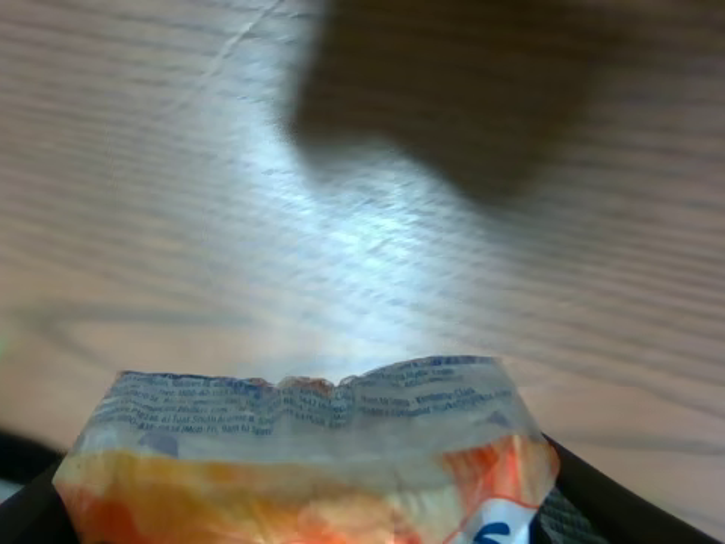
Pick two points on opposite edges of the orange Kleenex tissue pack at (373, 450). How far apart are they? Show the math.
Actual size ≈ 6.8 cm
Edge pixels: (71, 450), (552, 450)
Size in the image = 552 − 71 = 481 px
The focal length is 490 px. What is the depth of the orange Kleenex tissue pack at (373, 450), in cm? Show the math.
Distance from the camera = focal length × actual size / size in the image = 490 × 6.8 / 481 = 6.9 cm
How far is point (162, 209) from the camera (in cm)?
14.8
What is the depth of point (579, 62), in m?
0.090
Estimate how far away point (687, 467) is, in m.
0.172
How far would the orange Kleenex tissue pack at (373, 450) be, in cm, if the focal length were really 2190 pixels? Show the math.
Distance from the camera = focal length × actual size / size in the image = 2190 × 6.8 / 481 = 31.0 cm
